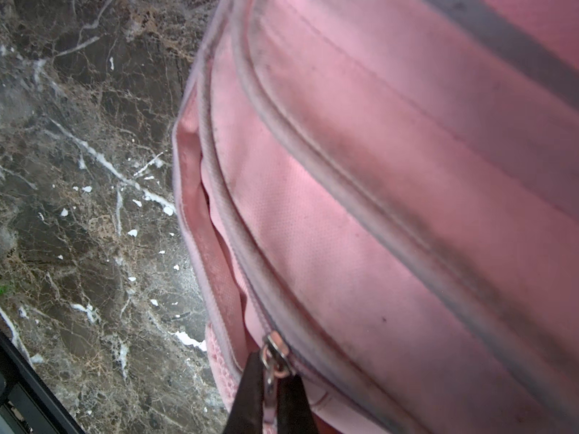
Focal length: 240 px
Would the spot at column 76, row 95 be more than 50 centimetres from the camera in this shot?

no

Estimate the camera's range to the spot at column 156, row 410.

roughly 18.6 centimetres

Depth of the spot at column 139, row 354 from the viewer?

roughly 18.7 centimetres

